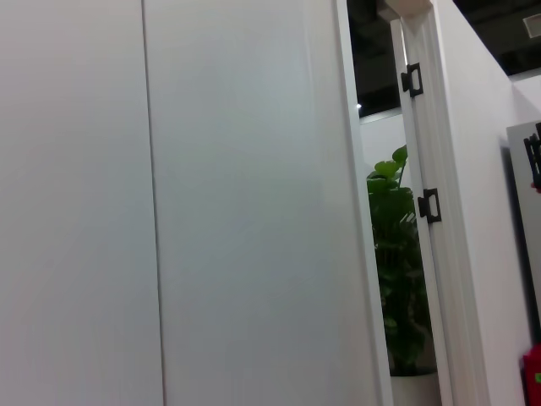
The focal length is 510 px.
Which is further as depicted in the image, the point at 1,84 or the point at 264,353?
the point at 264,353

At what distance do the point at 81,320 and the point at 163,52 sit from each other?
1.075ft

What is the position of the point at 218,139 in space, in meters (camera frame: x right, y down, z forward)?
(-0.079, -0.089, 0.696)

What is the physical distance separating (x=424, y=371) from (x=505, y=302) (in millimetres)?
602

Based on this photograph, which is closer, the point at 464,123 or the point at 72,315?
the point at 72,315

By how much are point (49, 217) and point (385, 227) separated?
2558 millimetres

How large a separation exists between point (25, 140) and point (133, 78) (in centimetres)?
15.9

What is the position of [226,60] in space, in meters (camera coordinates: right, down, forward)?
(-0.072, -0.205, 0.731)

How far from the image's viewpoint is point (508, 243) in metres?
2.367

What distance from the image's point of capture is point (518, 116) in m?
3.184

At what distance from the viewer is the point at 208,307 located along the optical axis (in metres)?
0.641

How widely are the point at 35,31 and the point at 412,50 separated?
161.8 cm

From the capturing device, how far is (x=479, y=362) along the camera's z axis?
178.4cm

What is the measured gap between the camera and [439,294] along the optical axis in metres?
1.838

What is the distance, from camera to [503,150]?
2582 millimetres

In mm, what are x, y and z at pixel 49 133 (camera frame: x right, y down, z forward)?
(-208, -65, 474)

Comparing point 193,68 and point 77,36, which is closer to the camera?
point 77,36

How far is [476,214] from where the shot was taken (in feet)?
6.346

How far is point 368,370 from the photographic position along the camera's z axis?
3.477ft

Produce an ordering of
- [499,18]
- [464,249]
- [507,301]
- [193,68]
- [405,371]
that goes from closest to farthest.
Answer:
[193,68] → [464,249] → [507,301] → [405,371] → [499,18]

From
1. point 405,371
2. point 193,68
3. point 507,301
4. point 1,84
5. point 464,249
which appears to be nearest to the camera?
point 1,84

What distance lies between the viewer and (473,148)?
6.676 feet

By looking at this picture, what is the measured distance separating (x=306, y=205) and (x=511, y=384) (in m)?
1.651
